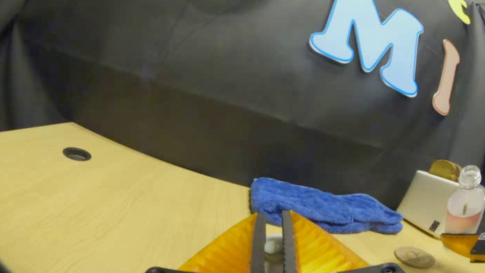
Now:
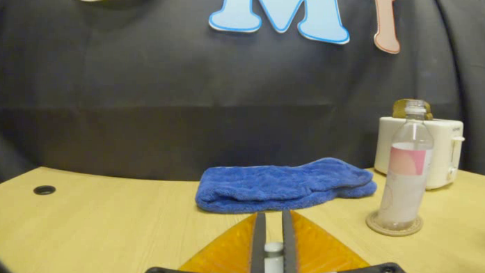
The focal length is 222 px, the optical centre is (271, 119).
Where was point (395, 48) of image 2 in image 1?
[445, 110]
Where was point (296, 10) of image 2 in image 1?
[383, 54]
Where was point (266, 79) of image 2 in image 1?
[341, 110]
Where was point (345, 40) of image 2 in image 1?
[413, 94]
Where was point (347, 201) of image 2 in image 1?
[378, 235]
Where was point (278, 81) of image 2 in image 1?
[350, 114]
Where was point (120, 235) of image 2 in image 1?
[176, 231]
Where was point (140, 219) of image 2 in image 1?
[195, 216]
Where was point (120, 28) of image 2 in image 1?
[219, 14]
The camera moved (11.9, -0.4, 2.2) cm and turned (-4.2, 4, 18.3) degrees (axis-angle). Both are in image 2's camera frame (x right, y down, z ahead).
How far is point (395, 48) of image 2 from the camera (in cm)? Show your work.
Same point in image 1: (445, 110)
Lens distortion: too large to triangulate
Estimated depth: about 62.2 cm
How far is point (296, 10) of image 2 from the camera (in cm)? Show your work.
Same point in image 1: (383, 54)
Lens distortion: too large to triangulate
Estimated depth: about 49.9 cm
